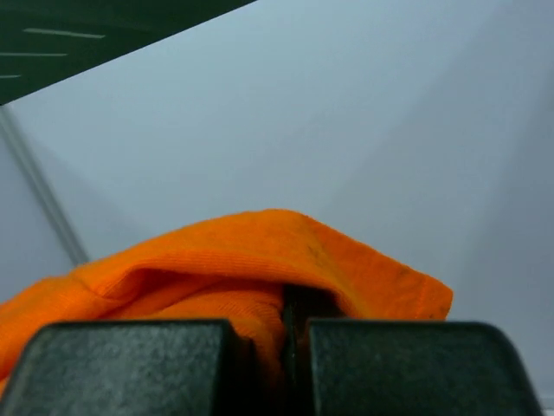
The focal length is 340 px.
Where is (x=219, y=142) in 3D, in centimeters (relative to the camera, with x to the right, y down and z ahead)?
(-11.2, -12.7, 62.4)

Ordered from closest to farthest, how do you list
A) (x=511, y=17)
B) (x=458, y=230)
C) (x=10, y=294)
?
1. (x=511, y=17)
2. (x=458, y=230)
3. (x=10, y=294)

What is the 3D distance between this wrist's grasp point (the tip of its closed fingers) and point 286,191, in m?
0.481

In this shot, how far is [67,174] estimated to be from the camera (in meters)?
0.736

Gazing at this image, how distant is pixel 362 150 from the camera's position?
57.0 centimetres

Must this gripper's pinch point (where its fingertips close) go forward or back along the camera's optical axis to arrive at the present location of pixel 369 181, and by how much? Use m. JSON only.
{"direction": "forward", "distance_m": 0.436}

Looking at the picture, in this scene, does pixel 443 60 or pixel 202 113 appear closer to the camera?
pixel 443 60

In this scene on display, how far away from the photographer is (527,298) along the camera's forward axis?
602 mm

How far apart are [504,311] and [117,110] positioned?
0.823 metres

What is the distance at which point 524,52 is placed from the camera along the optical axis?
46.9 centimetres

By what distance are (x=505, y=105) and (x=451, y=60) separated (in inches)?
4.11

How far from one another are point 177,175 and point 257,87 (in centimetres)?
23.4

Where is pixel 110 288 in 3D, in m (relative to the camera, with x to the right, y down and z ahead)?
(-0.044, 0.020, 0.087)

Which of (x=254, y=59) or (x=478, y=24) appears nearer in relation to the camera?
(x=478, y=24)

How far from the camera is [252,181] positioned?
2.086 feet

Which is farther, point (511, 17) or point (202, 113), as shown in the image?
point (202, 113)

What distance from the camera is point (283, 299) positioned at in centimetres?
9.0

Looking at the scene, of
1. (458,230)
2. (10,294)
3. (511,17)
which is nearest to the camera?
(511,17)

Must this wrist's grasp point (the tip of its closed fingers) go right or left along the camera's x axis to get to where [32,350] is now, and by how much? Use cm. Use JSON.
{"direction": "left", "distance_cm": 2.2}

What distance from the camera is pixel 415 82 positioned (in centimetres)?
51.7

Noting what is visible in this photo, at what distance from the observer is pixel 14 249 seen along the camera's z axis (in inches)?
29.47

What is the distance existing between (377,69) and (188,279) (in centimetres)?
52.2

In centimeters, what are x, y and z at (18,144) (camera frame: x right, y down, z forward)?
(-57.3, -14.7, 73.3)

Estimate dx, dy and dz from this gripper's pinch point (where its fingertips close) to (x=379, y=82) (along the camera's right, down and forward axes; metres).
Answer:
(0.157, -0.221, 0.380)

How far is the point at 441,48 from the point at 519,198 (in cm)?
26.8

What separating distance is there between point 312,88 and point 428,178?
0.243 meters

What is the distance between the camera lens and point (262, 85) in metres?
0.572
